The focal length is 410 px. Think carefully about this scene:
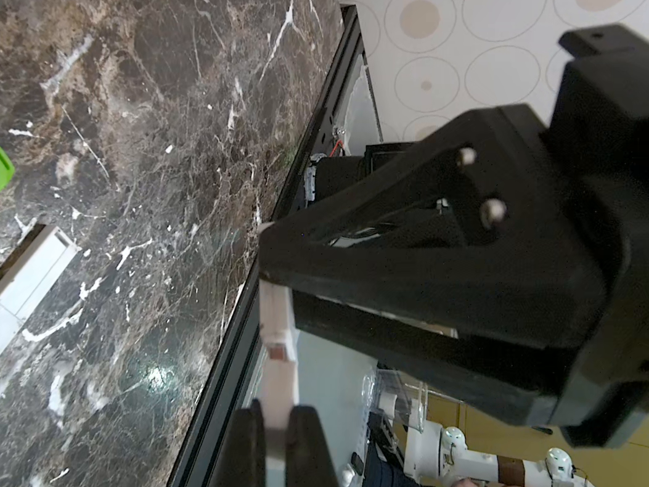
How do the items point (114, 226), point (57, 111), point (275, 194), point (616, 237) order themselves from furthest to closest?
1. point (275, 194)
2. point (114, 226)
3. point (57, 111)
4. point (616, 237)

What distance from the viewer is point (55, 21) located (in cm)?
17.9

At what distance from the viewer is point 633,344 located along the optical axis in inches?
3.94

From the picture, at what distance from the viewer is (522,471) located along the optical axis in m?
0.994

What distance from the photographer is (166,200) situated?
0.869 ft

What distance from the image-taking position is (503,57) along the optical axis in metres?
0.644

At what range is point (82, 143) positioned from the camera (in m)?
0.201

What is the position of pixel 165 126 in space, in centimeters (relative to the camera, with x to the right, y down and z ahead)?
(-10.6, -7.3, 25.7)

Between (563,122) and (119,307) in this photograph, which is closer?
(563,122)

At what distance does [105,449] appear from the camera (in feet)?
0.772

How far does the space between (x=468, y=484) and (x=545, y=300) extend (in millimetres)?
959

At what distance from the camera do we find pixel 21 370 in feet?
0.601

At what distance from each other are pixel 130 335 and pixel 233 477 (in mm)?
198

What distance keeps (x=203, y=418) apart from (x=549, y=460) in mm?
912

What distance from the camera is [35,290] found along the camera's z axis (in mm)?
178

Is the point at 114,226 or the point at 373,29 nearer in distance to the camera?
the point at 114,226

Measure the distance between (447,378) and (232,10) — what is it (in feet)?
1.016

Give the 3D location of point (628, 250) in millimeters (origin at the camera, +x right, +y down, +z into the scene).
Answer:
(54, 0, 84)

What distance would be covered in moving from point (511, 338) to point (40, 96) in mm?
210

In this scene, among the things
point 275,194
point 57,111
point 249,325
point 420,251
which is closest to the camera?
point 420,251

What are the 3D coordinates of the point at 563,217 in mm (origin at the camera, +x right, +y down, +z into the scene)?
(52, -6, 99)

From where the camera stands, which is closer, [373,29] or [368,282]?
[368,282]

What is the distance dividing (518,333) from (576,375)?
0.064 ft
